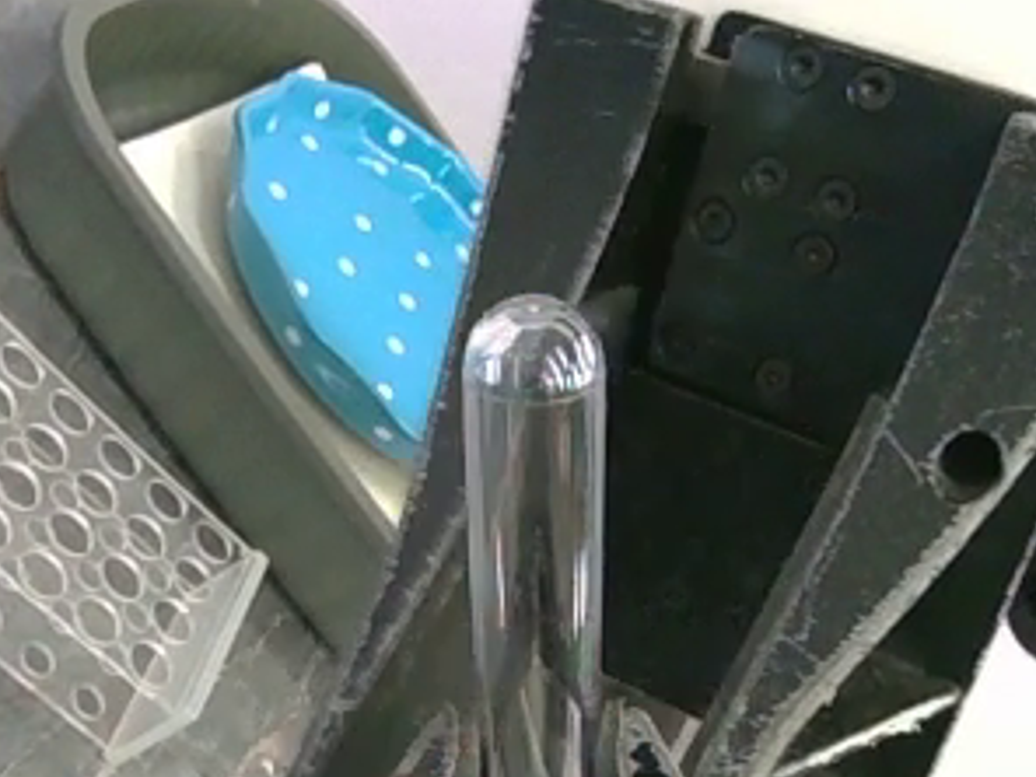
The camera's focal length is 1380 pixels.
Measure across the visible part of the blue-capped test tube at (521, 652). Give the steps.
True size ~ 1.2 cm
Endpoints: (477, 652), (600, 652)
Apparent size = 600 - 477 = 123 px
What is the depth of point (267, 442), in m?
0.454
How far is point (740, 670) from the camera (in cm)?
15.8
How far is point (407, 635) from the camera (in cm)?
16.0
